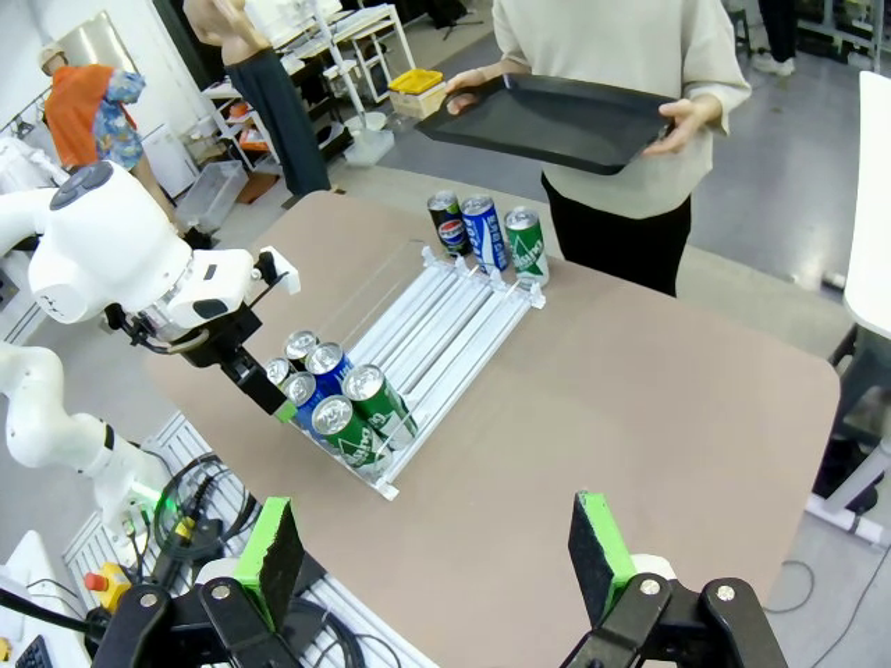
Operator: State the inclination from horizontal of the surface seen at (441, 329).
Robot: Approximately 1 deg.
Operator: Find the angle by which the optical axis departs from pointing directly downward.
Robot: Approximately 42 deg.
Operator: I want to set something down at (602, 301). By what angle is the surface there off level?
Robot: Approximately 0 deg.
